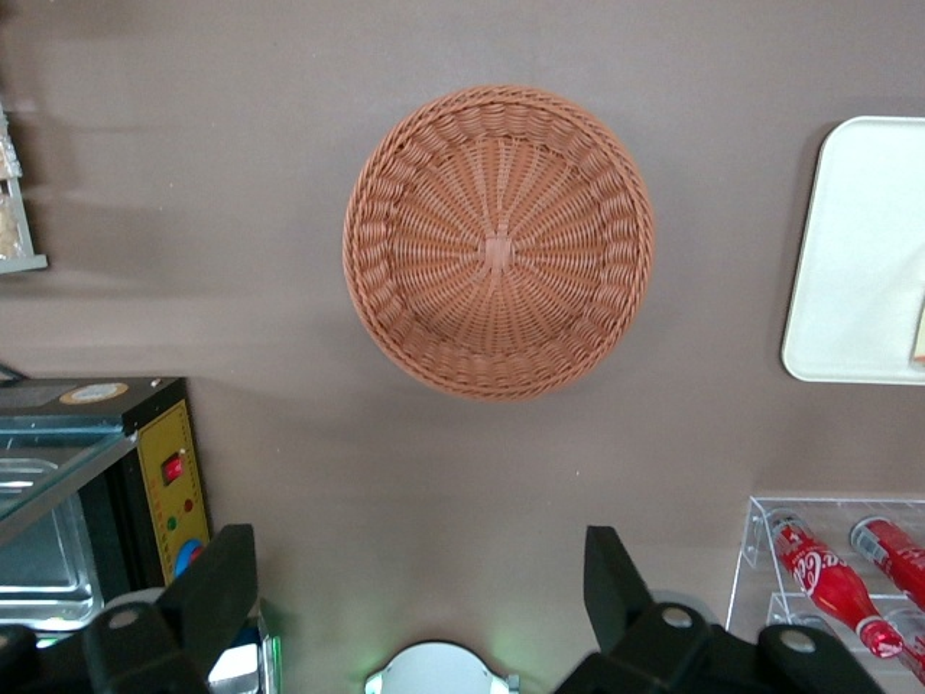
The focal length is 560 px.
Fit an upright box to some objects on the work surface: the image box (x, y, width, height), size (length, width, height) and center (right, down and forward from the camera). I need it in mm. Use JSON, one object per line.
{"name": "round wicker basket", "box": [344, 85, 309, 315], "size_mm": [284, 282, 55], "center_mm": [34, -96, 556]}

